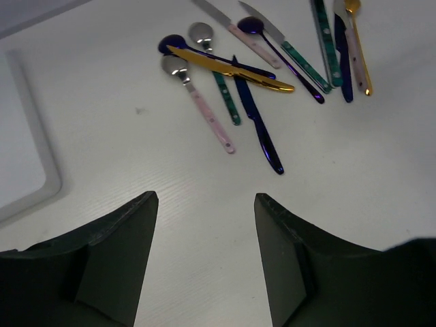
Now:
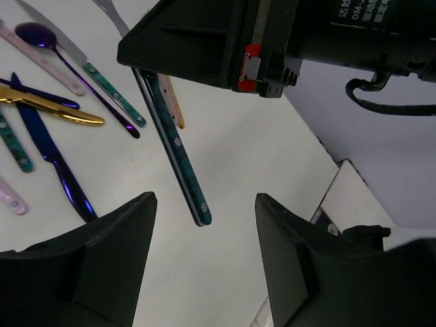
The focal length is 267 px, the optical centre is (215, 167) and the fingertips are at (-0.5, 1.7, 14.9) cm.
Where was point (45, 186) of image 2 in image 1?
[247, 135]
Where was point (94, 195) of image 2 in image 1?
[280, 147]
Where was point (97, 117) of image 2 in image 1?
[288, 85]
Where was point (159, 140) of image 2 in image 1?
[342, 106]
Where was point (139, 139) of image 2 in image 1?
[323, 104]
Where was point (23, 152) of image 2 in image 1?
[235, 110]
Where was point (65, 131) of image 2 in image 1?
[265, 96]
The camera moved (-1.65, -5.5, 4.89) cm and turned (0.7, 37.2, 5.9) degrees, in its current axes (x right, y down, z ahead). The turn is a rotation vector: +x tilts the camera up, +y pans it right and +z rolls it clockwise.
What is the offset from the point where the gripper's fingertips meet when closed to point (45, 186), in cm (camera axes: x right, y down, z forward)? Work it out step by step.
In image 1: (247, 135)
Lens distortion: small
Corrected for the turn = (247, 135) rotated by (-0.7, -37.2, -5.9) degrees = (55, 140)
Shift in y = 140 - 186 = -46 px
Pixels from centre = 140 - 167 = -27 px
Depth = (focal length * move down - pixels from centre * move ahead) / shift = (267 * (-5.5) - (-27) * 4.89) / (-46) = (-1468.5 - (-132.03)) / (-46) = -1336.47 / (-46) = 29.1 cm
Right of the camera ≈ -18.7 cm
Down from the camera ≈ 2.1 cm
From the fingertips = (right, down, depth) - fingertips = (-18.7, 2.1, 29.1) - (-0.5, 1.7, 14.9) = (-18.2, 0.4, 14.2) cm
Would closing now pinch that exact spot? no
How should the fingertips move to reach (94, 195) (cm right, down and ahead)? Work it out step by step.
In image 1: (280, 147)
Lens distortion: small
Corrected for the turn = (280, 147) rotated by (-0.7, -37.2, -5.9) degrees = (97, 152)
Shift in y = 152 - 195 = -43 px
Pixels from centre = 152 - 167 = -15 px
Depth = (focal length * move down - pixels from centre * move ahead) / shift = (267 * (-5.5) - (-15) * 4.89) / (-43) = (-1468.5 - (-73.35)) / (-43) = -1395.15 / (-43) = 32.4 cm
Right of the camera = (x - centre x) * depth / focal length = (94 - 215) * 32.4 / 267 = -14.7 cm
Down from the camera = (y - centre y) * depth / focal length = (195 - 167) * 32.4 / 267 = 3.4 cm
From the fingertips = (right, down, depth) - fingertips = (-14.7, 3.4, 32.4) - (-0.5, 1.7, 14.9) = (-14.2, 1.7, 17.5) cm
Would closing now pinch that exact spot? no
